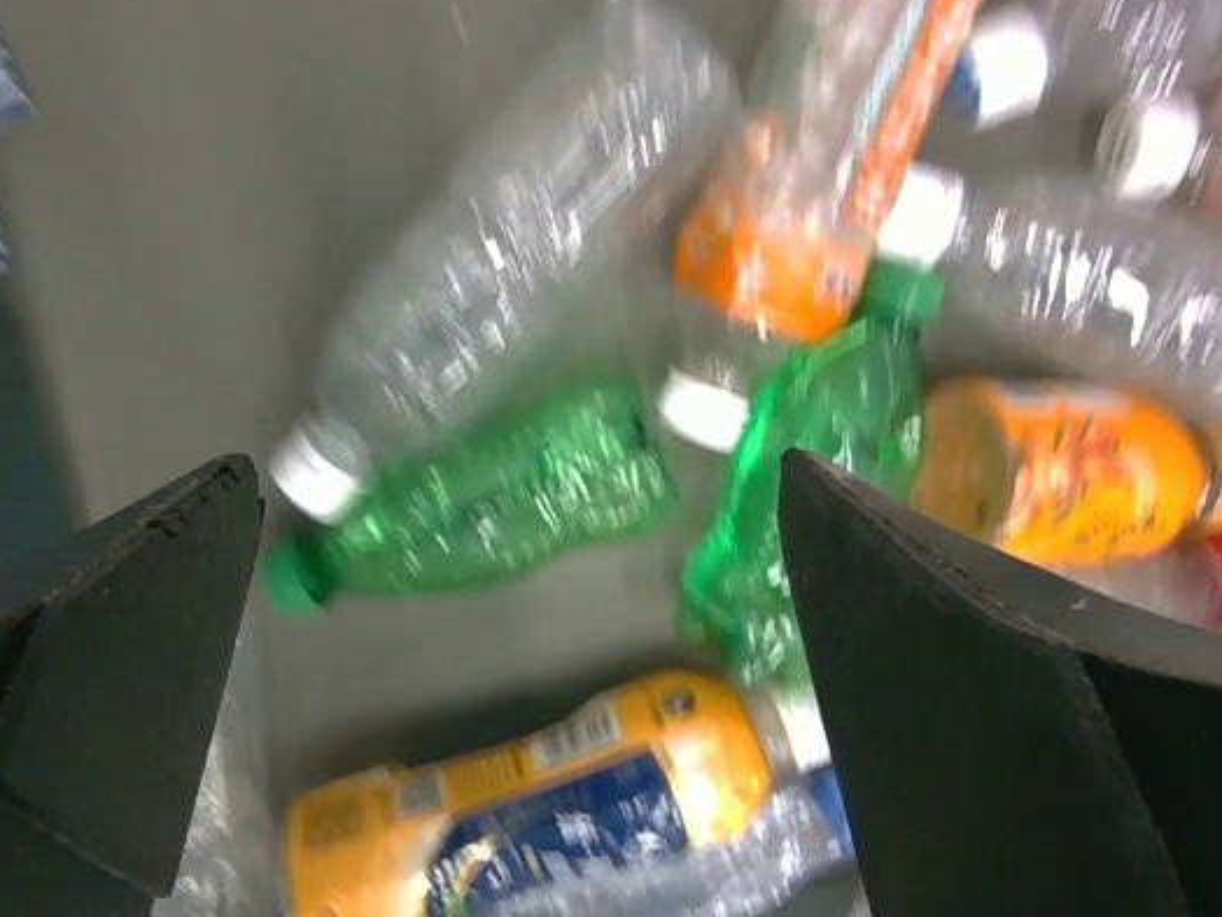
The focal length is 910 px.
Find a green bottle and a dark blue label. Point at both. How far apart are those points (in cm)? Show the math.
Green bottle: pixel (560, 474), depth ≈ 31.5 cm
Dark blue label: pixel (614, 817), depth ≈ 32.9 cm
Difference in the image plane ≈ 12.8 cm
Depth difference = 32.9 − 31.5 = 1.4 cm
Straight-line distance = √(difference in the image plane² + depth difference²) = √(12.8² + 1.4²) = 12.9 cm
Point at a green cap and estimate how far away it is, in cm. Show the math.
Location: (899, 292)
Edges: (866, 284), (940, 305)
Apparent size = √((940 − 866)² + (305 − 284)²) = 77 px
True size ≈ 2.7 cm
Depth = focal length × true size / apparent size = 910 × 2.7 / 77 = 31.9 cm
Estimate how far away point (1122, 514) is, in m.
0.298
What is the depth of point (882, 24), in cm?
27.6
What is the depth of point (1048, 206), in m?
0.304
